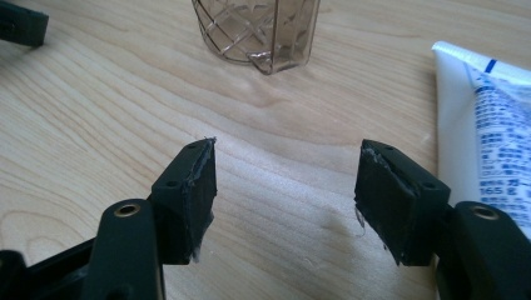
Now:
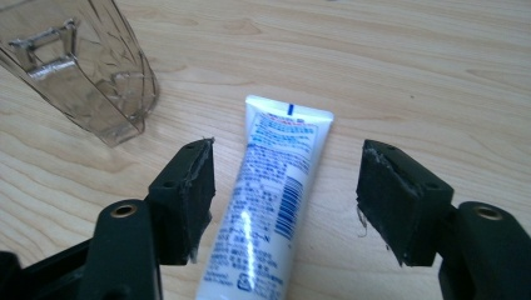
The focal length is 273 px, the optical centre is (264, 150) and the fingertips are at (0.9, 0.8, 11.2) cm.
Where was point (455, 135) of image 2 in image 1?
out of view
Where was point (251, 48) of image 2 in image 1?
[408, 1]
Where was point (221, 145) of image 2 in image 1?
[393, 97]
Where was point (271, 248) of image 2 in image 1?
out of view
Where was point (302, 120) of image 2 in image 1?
[505, 81]
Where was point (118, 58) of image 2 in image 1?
out of view
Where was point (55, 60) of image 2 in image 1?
out of view
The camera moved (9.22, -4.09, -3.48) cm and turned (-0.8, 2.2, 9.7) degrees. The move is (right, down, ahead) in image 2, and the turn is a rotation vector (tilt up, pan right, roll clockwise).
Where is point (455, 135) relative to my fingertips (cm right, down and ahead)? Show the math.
Same point in image 1: out of view, so can't triangulate
Estimated depth ≈ 18.1 cm
Right of the camera = (x - centre x) × depth / focal length = (455 - 264) × 18.1 / 273 = 12.7 cm
Down from the camera = (y - centre y) × depth / focal length = (135 - 150) × 18.1 / 273 = -1.0 cm
From the fingertips = (right, down, depth) - fingertips = (12.7, -1.0, 18.1) - (0.9, 0.8, 11.2) = (11.8, -1.8, 6.9) cm
Between the fingers? no
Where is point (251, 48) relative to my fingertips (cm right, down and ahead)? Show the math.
Same point in image 1: (408, 1)
Lens distortion: small
Corrected for the turn = (408, 1) rotated by (0.8, -2.2, -9.7) degrees = (369, -22)
Disparity in x = 369 - 251 = 118 px
Pixels from centre = 369 - 264 = 105 px
Depth = (focal length × move right - pixels from centre × move ahead) / disparity = (273 × 9.22 - 105 × (-3.48)) / 118 = (2517.06 - (-365.4)) / 118 = 2882.46 / 118 = 24.4 cm
Right of the camera ≈ -1.2 cm
Down from the camera ≈ -9.3 cm
From the fingertips = (right, down, depth) - fingertips = (-1.2, -9.3, 24.4) - (0.9, 0.8, 11.2) = (-2.1, -10.1, 13.2) cm
Between the fingers? no
